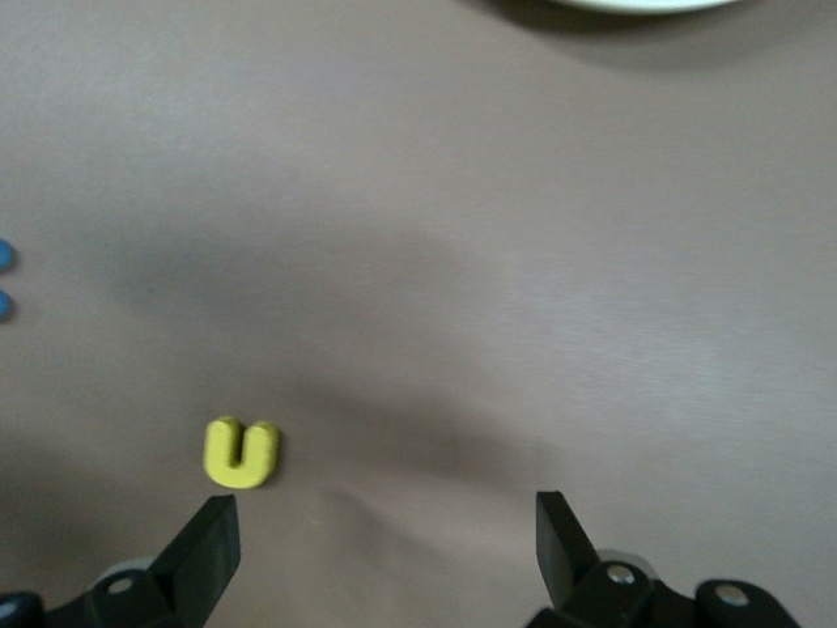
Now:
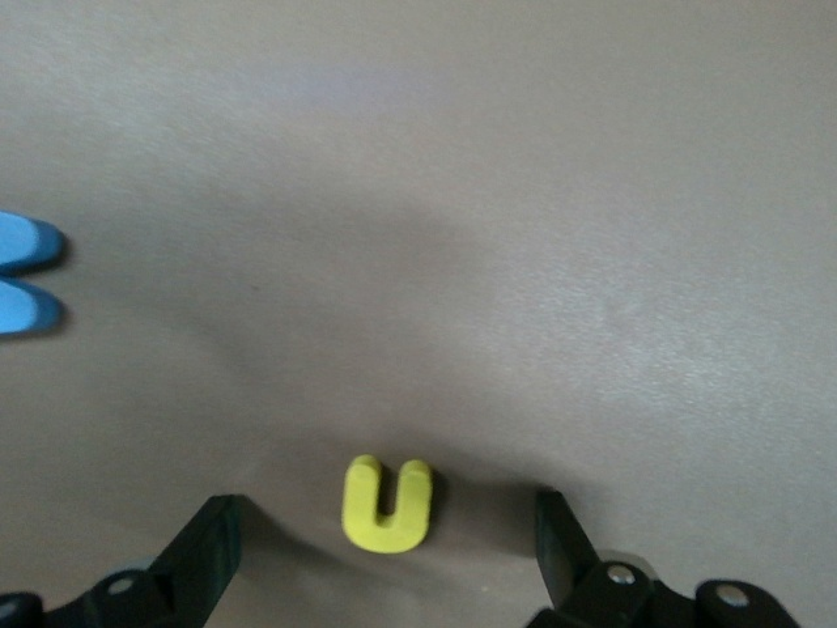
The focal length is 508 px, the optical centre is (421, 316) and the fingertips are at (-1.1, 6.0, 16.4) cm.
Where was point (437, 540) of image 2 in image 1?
[277, 481]
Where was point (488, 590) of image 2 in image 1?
[318, 523]
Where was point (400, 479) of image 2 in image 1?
[248, 434]
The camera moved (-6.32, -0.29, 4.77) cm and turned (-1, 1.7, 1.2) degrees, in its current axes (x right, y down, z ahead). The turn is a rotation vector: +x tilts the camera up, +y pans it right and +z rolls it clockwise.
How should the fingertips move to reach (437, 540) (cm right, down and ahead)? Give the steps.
Match in image 1: (277, 481)
Lens distortion: small
Corrected for the turn = (277, 481) rotated by (1, -1.7, -1.2) degrees = (265, 476)
Disparity in x = 265 - 437 = -172 px
Pixels from centre = 265 - 421 = -156 px
Depth = (focal length × move right - pixels from centre × move ahead) / disparity = (508 × (-6.32) - (-156) × 4.77) / (-172) = (-3210.56 - (-744.12)) / (-172) = -2466.44 / (-172) = 14.3 cm
Right of the camera = (x - centre x) × depth / focal length = (437 - 421) × 14.3 / 508 = 0.5 cm
Down from the camera = (y - centre y) × depth / focal length = (540 - 316) × 14.3 / 508 = 6.3 cm
Offset = (right, down, depth) - fingertips = (0.5, 6.3, 14.3) - (-1.1, 6.0, 16.4) = (1.6, 0.3, -2.1) cm
If I closed now, would that point be between the fingertips? yes
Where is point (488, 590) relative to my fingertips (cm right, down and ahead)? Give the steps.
Match in image 1: (318, 523)
Lens distortion: small
Corrected for the turn = (318, 523) rotated by (1, -1.7, -1.2) degrees = (307, 516)
Disparity in x = 307 - 488 = -181 px
Pixels from centre = 307 - 421 = -114 px
Depth = (focal length × move right - pixels from centre × move ahead) / disparity = (508 × (-6.32) - (-114) × 4.77) / (-181) = (-3210.56 - (-543.78)) / (-181) = -2666.78 / (-181) = 14.7 cm
Right of the camera = (x - centre x) × depth / focal length = (488 - 421) × 14.7 / 508 = 1.9 cm
Down from the camera = (y - centre y) × depth / focal length = (590 - 316) × 14.7 / 508 = 7.9 cm
Offset = (right, down, depth) - fingertips = (1.9, 7.9, 14.7) - (-1.1, 6.0, 16.4) = (3.0, 1.9, -1.7) cm
If I closed now, would that point be between the fingertips? no
